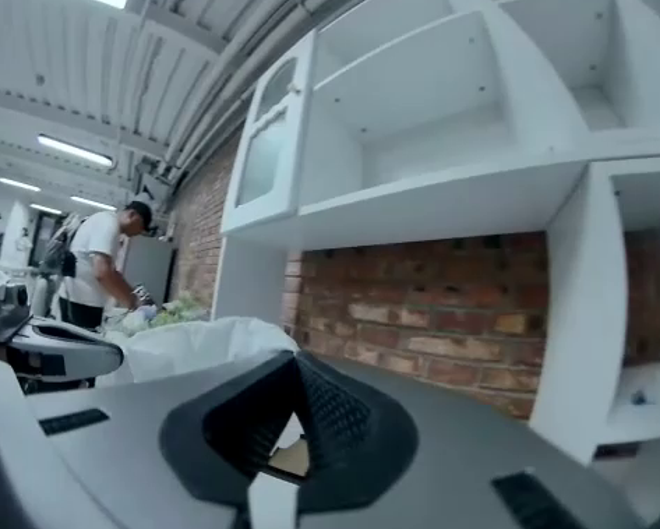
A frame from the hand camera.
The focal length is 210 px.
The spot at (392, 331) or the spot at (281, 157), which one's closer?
The spot at (281, 157)
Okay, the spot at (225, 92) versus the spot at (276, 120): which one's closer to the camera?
The spot at (276, 120)
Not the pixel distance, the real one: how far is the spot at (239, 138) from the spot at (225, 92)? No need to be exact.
383 millimetres
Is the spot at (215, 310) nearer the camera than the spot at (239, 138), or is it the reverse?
The spot at (215, 310)
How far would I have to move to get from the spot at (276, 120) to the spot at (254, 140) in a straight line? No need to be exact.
105 millimetres
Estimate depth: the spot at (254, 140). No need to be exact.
517 millimetres
